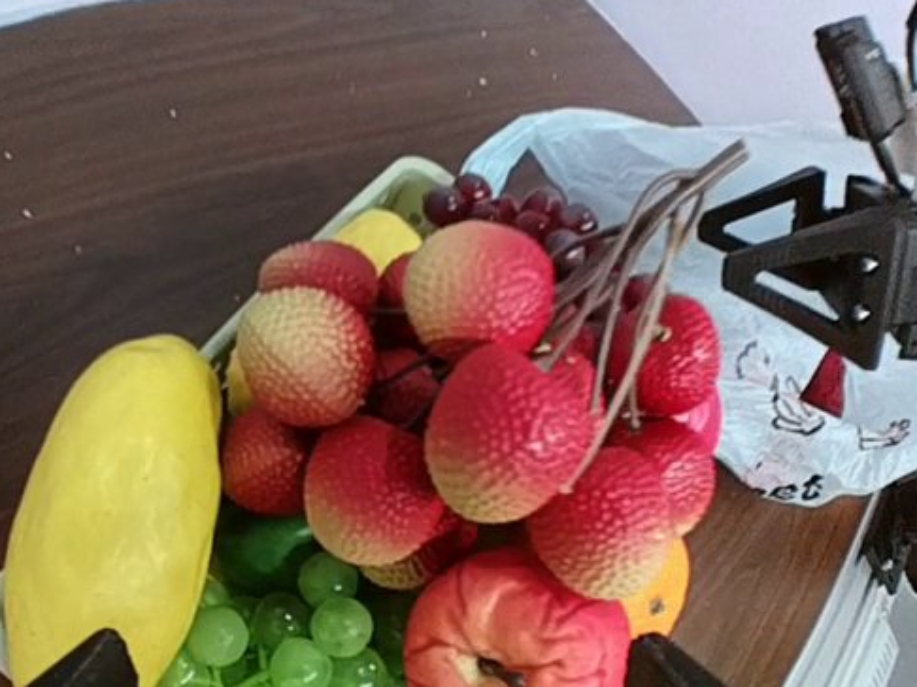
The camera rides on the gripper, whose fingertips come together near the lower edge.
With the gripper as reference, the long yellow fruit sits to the left.
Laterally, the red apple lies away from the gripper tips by 35 mm right.
